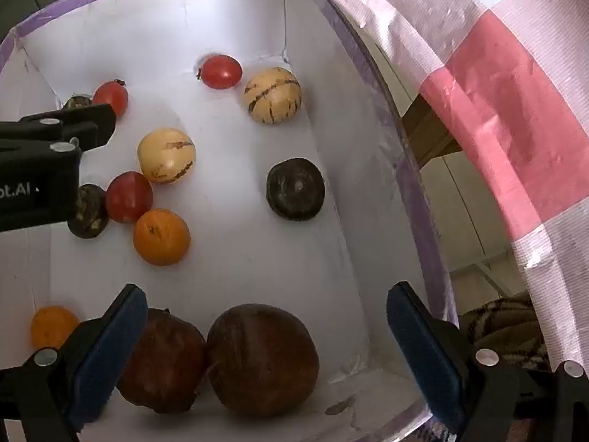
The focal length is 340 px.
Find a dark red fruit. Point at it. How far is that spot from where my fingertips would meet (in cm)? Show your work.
Where the fingertips would meet: pixel (270, 292), depth ≈ 12.9 cm
Dark red fruit: pixel (222, 72), depth ≈ 27.5 cm
Forward = object depth − fingertip depth = 27.5 − 12.9 = 14.6 cm
Right of the fingertips ≈ -4.0 cm
Down from the fingertips ≈ -14.7 cm
Distance = √(forward² + right² + down²) = √(14.6² + (-4.0)² + (-14.7)²) = 21.1 cm
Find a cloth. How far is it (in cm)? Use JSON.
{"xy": [525, 15], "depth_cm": 6.1}
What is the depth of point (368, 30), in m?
0.109
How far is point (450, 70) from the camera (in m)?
0.087
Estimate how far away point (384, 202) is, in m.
0.160
